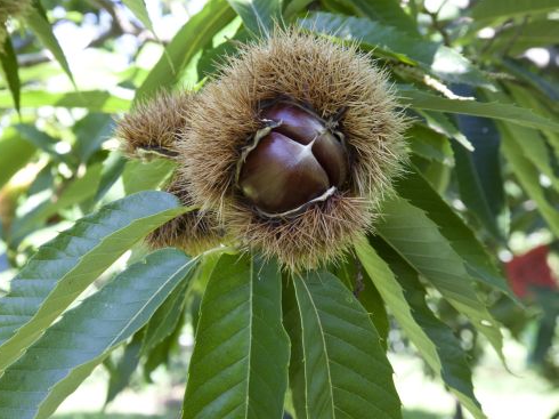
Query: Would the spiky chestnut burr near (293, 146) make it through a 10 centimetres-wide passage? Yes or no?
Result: yes
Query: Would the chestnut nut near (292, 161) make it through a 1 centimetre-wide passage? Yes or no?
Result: no
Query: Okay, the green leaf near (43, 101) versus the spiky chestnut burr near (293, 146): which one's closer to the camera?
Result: the spiky chestnut burr
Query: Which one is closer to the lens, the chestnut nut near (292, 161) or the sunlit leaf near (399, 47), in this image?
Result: the chestnut nut
